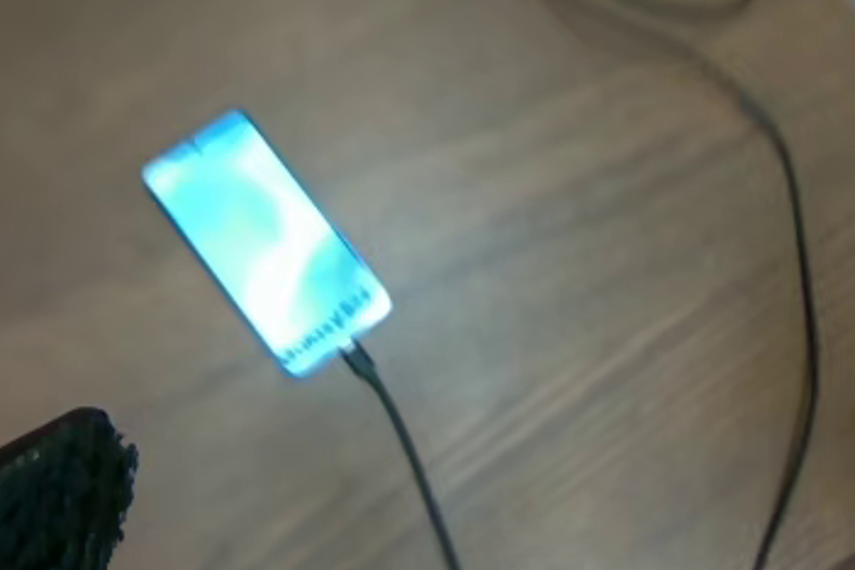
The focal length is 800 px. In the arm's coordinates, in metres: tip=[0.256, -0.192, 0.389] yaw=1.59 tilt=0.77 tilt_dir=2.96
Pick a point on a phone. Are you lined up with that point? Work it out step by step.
Phone: pixel (298, 281)
Spot straight below the gripper: (375, 424)
Error right in the image: about -0.051 m
Error up in the image: about 0.082 m
Image right, in the arm's axes = (cos(yaw), sin(yaw)) = (cos(1.59), sin(1.59)) = (-0.019, 1.000)
Image up, in the arm's axes = (-sin(yaw), cos(yaw)) = (-1.000, -0.019)
Move = error right * image right + error up * image up = -0.051 * (-0.019, 1.000) + 0.082 * (-1.000, -0.019) = (-0.081, -0.053) m
New position = tip + move = (0.256, -0.192) + (-0.081, -0.053) = (0.175, -0.245) m
Length of the move = sqrt((-0.081)^2 + (-0.053)^2) = 0.097 m
Lined up (within 0.02 m)? 0.097 >= 0.02, so no
